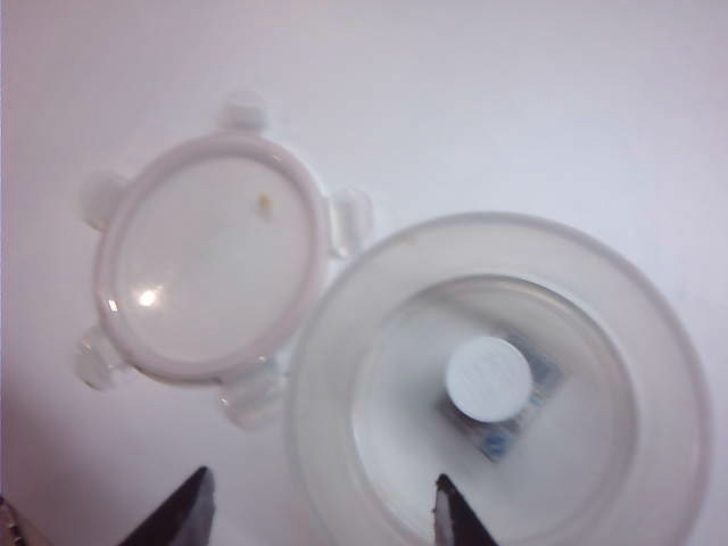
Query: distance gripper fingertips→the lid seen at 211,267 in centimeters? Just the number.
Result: 24.8
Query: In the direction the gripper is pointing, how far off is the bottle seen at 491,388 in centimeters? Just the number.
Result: 8.5
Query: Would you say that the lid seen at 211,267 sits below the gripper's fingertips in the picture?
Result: no
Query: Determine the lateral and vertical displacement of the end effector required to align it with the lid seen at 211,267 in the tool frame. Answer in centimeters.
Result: 9.5 left and 8.5 down
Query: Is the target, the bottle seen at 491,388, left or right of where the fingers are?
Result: right
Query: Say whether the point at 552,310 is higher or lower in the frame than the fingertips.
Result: higher
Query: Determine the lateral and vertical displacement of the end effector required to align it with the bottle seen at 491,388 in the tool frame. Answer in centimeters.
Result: 5.4 right and 6.1 down
